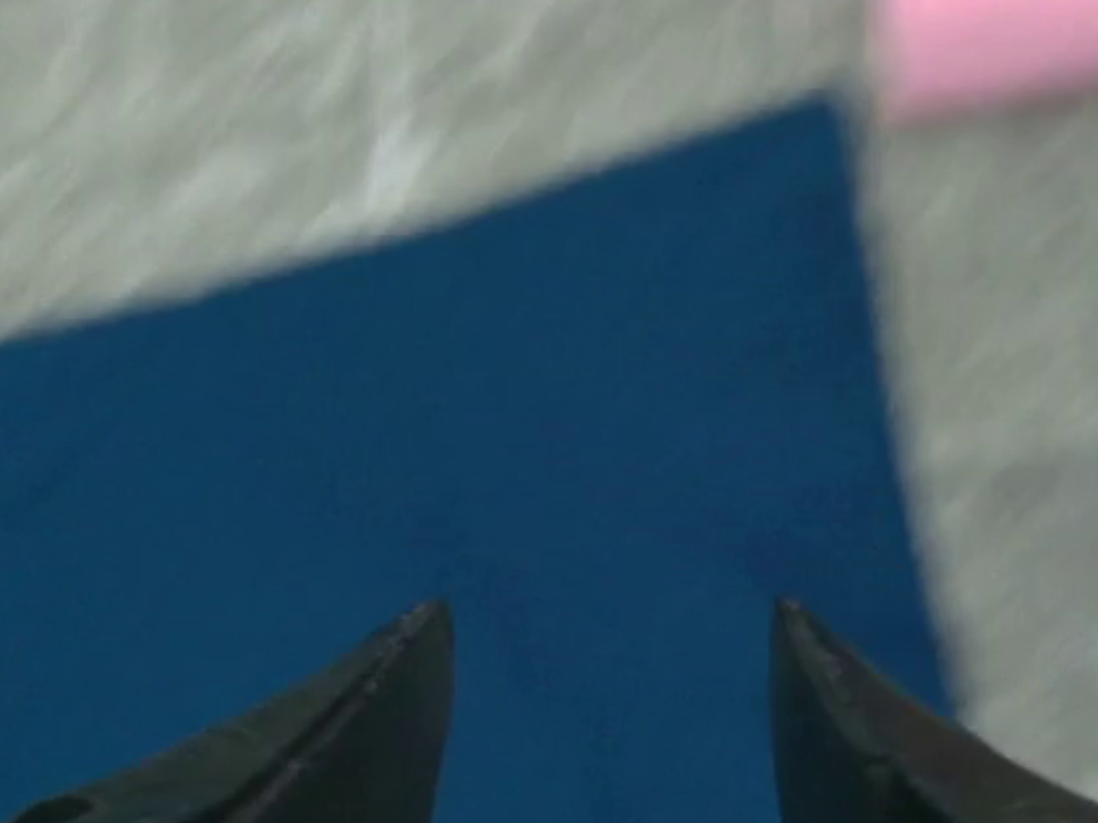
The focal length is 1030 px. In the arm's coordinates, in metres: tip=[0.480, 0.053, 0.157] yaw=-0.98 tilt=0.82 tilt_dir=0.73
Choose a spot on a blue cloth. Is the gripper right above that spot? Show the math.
Blue cloth: pixel (579, 414)
Going straight down, the gripper lands at: (706, 536)
Offset right in the picture ≈ -0.036 m
Offset up in the picture ≈ 0.034 m
Picture right, in the arm's axes = (cos(yaw), sin(yaw)) = (cos(-0.98), sin(-0.98)) = (0.557, -0.830)
Picture up, in the arm's axes = (-sin(yaw), cos(yaw)) = (0.830, 0.557)
Move = offset right * picture right + offset up * picture up = -0.036 * (0.557, -0.830) + 0.034 * (0.830, 0.557) = (0.008, 0.049) m
Target = tip + move = (0.480, 0.053) + (0.008, 0.049) = (0.488, 0.102) m
Distance to move = sqrt(0.008^2 + 0.049^2) = 0.050 m
Lined up (within 0.02 m)? 0.050 >= 0.02, so no
